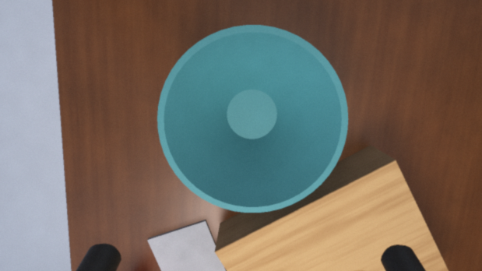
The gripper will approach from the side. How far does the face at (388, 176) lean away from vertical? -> 90 deg
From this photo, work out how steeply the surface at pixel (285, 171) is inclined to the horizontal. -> 49 deg
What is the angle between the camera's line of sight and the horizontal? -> 77 deg
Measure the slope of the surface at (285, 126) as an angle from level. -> 49 deg
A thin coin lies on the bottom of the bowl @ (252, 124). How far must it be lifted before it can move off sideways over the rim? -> 0.051 metres
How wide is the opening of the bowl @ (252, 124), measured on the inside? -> 0.133 metres
